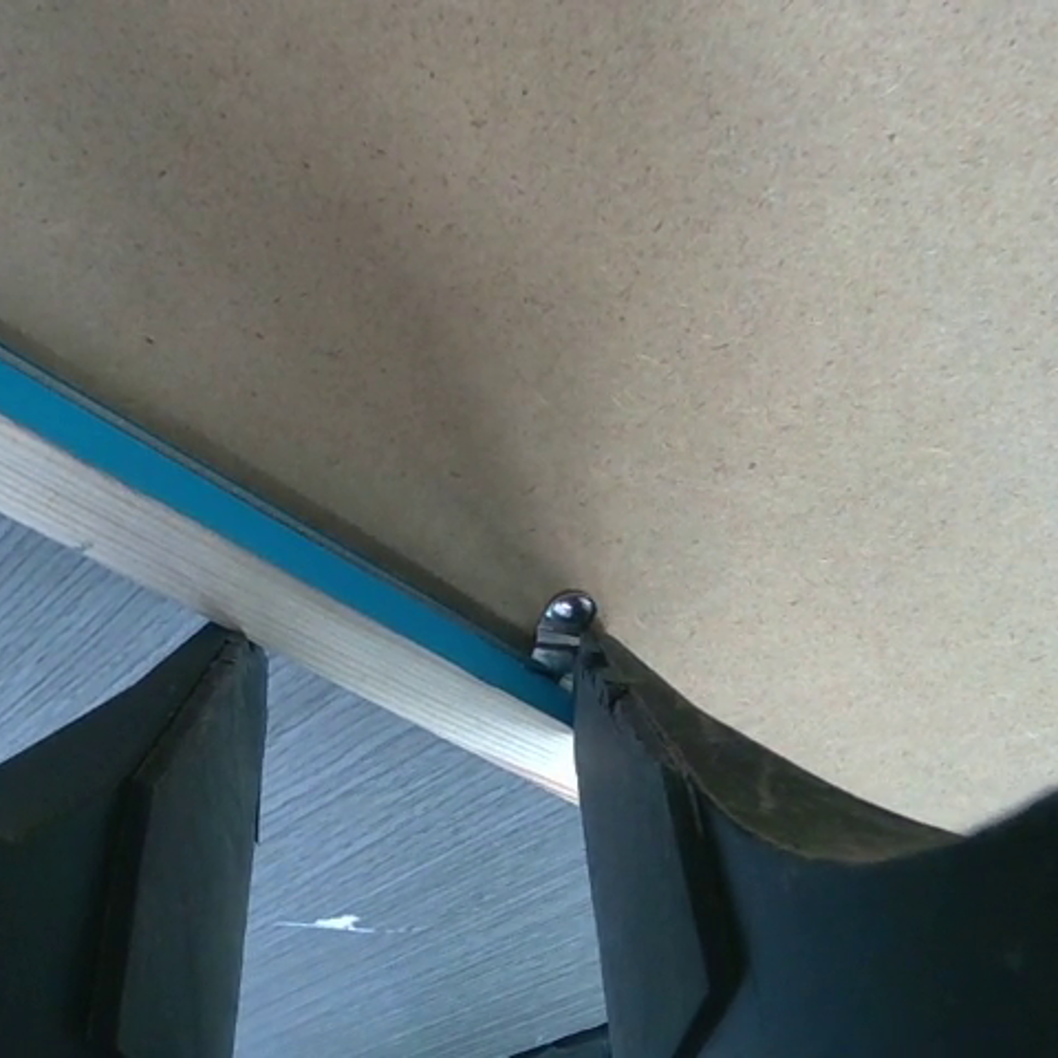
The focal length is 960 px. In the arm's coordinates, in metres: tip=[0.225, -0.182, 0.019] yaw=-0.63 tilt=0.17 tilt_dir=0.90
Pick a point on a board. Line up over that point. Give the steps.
Board: at (748, 287)
Spot straight below the gripper: (427, 648)
Offset right in the image ≈ 0.038 m
Offset up in the image ≈ 0.061 m
Image right, in the arm's axes = (cos(yaw), sin(yaw)) = (cos(-0.63), sin(-0.63)) = (0.808, -0.589)
Image up, in the arm's axes = (-sin(yaw), cos(yaw)) = (0.589, 0.808)
Move = offset right · image right + offset up · image up = 0.038 · (0.808, -0.589) + 0.061 · (0.589, 0.808) = (0.067, 0.027) m
Target = tip + move = (0.225, -0.182) + (0.067, 0.027) = (0.292, -0.155) m
Length of the move = √(0.067² + 0.027²) = 0.072 m
Lined up already (within 0.02 m)? 0.072 ≥ 0.02, so no
